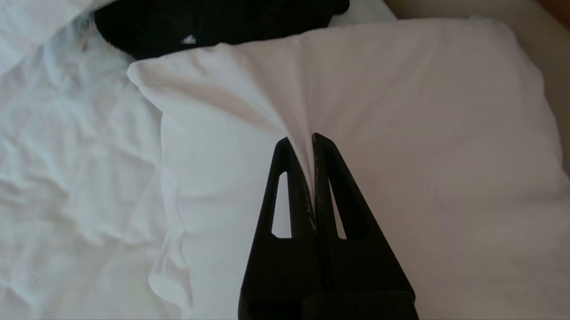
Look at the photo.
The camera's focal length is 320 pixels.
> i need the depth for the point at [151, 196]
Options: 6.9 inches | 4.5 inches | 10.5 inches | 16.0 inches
16.0 inches
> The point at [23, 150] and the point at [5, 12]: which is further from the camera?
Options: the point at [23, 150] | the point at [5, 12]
the point at [23, 150]
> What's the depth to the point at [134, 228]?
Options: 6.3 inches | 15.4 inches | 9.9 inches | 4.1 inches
15.4 inches
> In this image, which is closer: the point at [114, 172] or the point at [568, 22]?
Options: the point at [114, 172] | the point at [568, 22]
the point at [568, 22]
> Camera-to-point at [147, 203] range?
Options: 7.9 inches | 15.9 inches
15.9 inches
